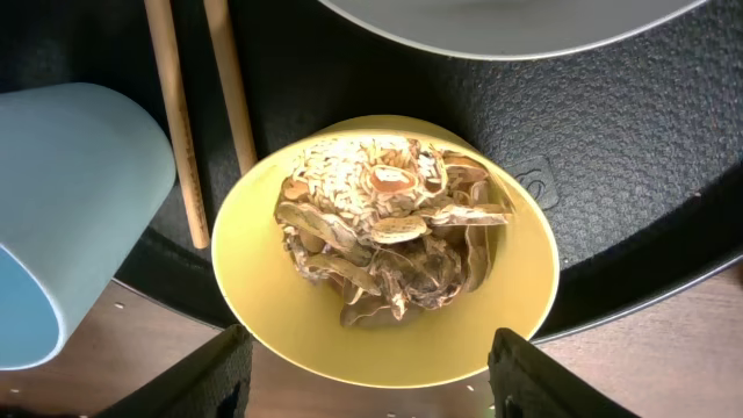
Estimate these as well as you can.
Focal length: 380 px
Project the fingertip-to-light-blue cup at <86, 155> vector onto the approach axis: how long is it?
about 4.2 cm
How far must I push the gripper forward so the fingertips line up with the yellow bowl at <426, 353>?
about 5.3 cm
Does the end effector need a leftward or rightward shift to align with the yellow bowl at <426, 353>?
right
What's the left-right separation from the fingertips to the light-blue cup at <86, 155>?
left: 8.9 cm
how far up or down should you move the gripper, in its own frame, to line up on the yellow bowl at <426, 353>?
down: 5.7 cm
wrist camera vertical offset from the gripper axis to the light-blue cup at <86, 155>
up: 3.7 cm
